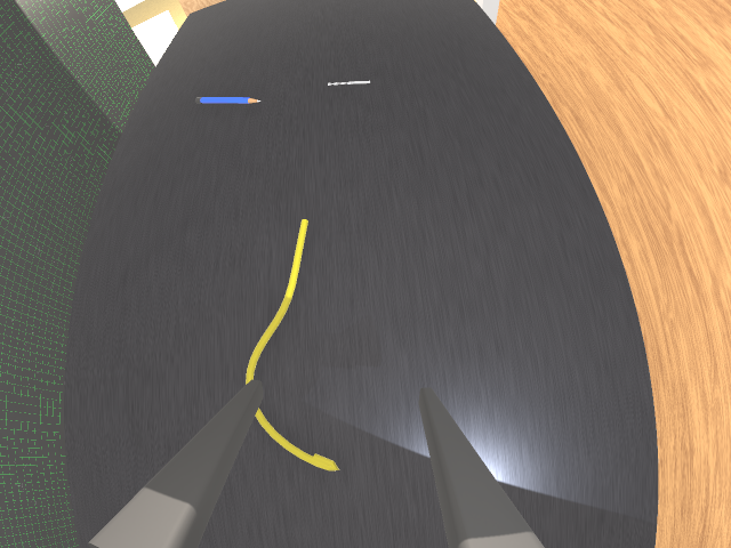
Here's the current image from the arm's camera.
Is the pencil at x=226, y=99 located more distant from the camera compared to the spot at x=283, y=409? Yes
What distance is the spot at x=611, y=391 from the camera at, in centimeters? 23 centimeters
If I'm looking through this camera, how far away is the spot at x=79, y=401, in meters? 0.28 meters
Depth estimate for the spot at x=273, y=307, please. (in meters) 0.30 meters
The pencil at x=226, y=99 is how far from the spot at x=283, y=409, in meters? 0.41 meters
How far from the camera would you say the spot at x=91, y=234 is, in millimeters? 359 millimeters
